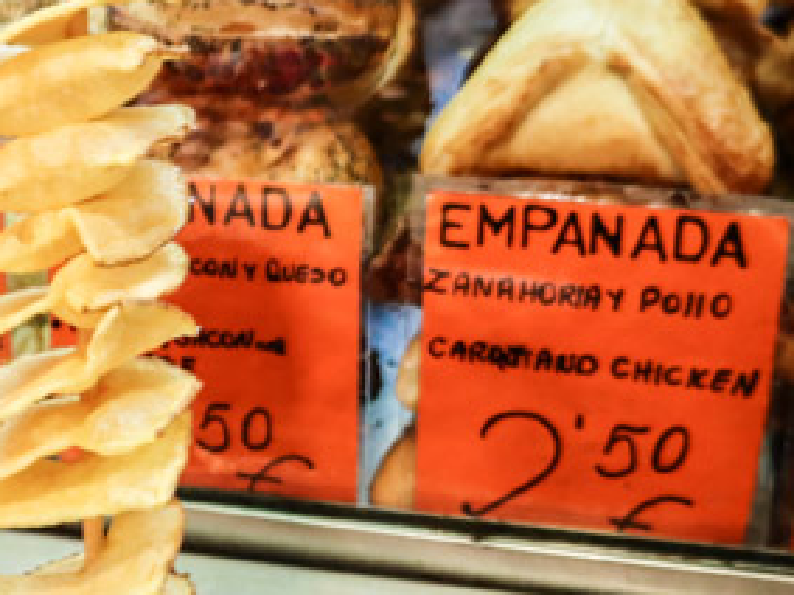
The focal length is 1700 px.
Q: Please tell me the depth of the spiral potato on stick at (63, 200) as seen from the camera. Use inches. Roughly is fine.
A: 17 in.
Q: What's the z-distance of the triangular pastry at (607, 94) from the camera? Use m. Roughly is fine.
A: It's roughly 0.64 m from the lens.
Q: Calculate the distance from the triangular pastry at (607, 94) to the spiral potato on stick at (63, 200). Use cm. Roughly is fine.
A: It's about 30 cm.
